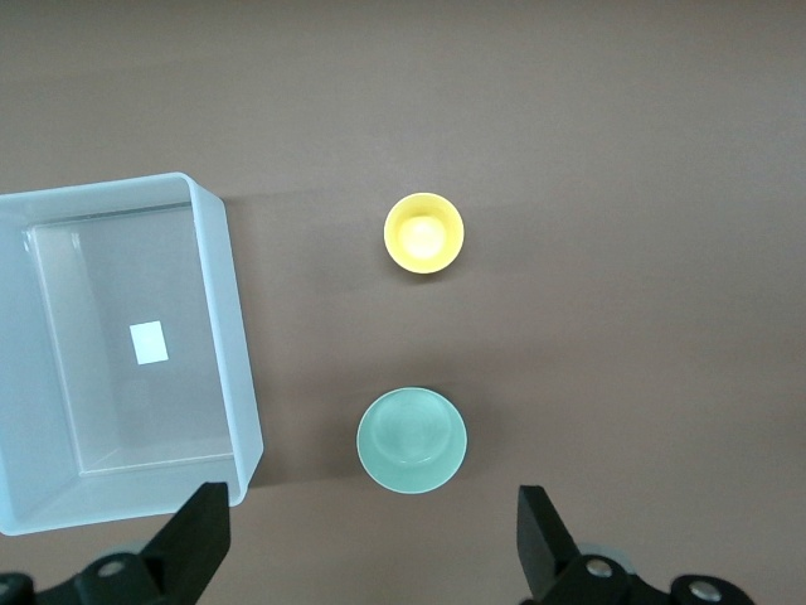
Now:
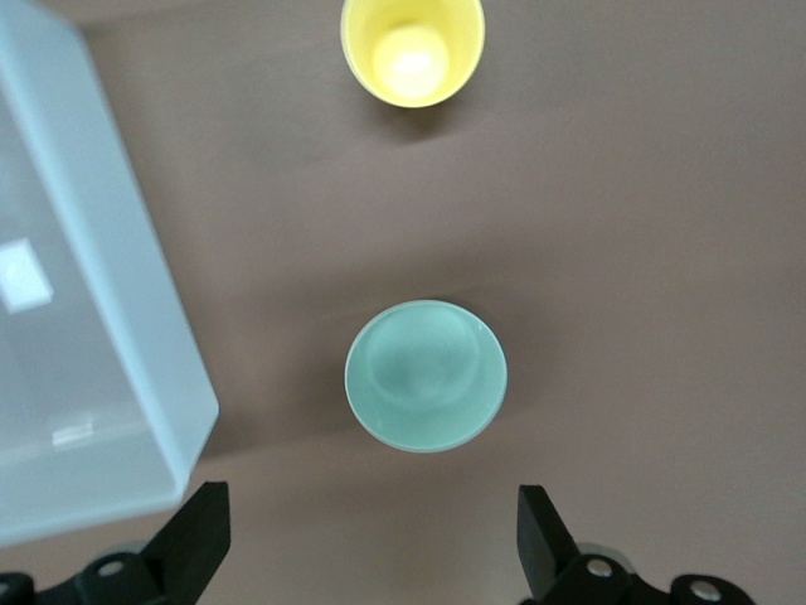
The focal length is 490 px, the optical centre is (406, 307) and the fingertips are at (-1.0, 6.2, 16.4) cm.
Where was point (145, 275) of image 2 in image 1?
[238, 352]
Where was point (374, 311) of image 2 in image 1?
[381, 392]
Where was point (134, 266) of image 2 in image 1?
[234, 345]
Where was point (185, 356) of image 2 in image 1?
[251, 409]
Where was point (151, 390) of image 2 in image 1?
[236, 428]
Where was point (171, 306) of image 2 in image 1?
[247, 374]
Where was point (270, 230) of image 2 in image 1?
[318, 330]
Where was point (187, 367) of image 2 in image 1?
[251, 417]
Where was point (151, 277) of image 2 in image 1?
[240, 354]
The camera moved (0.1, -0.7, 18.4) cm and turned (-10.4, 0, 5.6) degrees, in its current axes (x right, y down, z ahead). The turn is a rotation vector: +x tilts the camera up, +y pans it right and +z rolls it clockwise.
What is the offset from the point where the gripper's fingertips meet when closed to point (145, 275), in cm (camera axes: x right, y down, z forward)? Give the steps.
Same point in image 1: (238, 352)
Lens distortion: small
With the camera's turn undone = (238, 352) rotated by (10.4, 0, -5.6) degrees = (239, 279)
Parallax in x = 239 − 145 = 94 px
Pixels from centre = 239 − 406 = -167 px
Depth = (focal length × move right − pixels from centre × move ahead) ÷ parallax = (490 × 0.1 − (-167) × 18.4) ÷ 94 = (49 − (-3072.8)) ÷ 94 = 3121.8 ÷ 94 = 33.2 cm
Right of the camera ≈ -17.9 cm
Down from the camera ≈ -2.2 cm
From the fingertips = (right, down, depth) − fingertips = (-17.9, -2.2, 33.2) − (-1.0, 6.2, 16.4) = (-16.9, -8.4, 16.8) cm
Between the fingers? no
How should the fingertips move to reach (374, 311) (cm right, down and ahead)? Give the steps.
Same point in image 1: (381, 392)
Lens distortion: small
With the camera's turn undone = (381, 392) rotated by (10.4, 0, -5.6) degrees = (385, 304)
Parallax in x = 385 − 374 = 11 px
Pixels from centre = 385 − 406 = -21 px
Depth = (focal length × move right − pixels from centre × move ahead) ÷ parallax = (490 × 0.1 − (-21) × 18.4) ÷ 11 = (49 − (-386.4)) ÷ 11 = 435.4 ÷ 11 = 39.6 cm
Right of the camera = (x − centre x) × depth ÷ focal length = (374 − 406) × 39.6 ÷ 490 = -2.6 cm
Down from the camera = (y − centre y) × depth ÷ focal length = (311 − 307) × 39.6 ÷ 490 = 0.3 cm
From the fingertips = (right, down, depth) − fingertips = (-2.6, 0.3, 39.6) − (-1.0, 6.2, 16.4) = (-1.6, -5.9, 23.2) cm
Between the fingers? no
